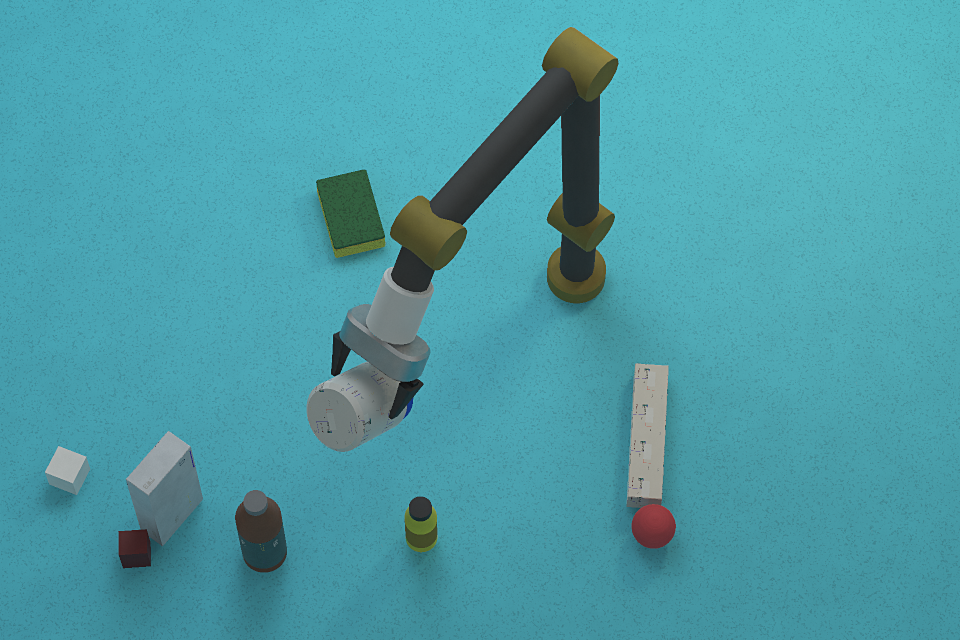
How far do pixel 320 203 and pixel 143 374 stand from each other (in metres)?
0.353

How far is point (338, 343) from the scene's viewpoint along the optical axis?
319.8 cm

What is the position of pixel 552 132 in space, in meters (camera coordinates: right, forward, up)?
(0.104, 3.758, 0.269)

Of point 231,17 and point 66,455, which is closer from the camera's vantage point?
point 66,455

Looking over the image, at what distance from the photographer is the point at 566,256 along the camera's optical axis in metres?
3.558

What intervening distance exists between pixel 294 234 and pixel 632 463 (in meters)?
0.590

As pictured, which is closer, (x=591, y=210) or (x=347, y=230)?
(x=591, y=210)

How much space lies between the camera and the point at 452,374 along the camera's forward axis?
11.768 ft

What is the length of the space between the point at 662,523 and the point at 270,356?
59.3 cm

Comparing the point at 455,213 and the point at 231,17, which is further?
the point at 231,17

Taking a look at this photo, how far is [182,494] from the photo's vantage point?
3.422 metres

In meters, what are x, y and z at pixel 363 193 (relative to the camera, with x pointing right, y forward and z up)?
(-0.163, 3.675, 0.177)

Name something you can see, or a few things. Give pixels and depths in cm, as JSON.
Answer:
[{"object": "box", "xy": [165, 488], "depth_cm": 335.4}]

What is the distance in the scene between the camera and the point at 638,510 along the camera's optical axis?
3.457 m

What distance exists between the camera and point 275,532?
11.014ft

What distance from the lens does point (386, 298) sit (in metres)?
3.115

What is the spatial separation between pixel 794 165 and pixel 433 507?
75.9cm

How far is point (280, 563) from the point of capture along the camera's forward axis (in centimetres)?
345.5
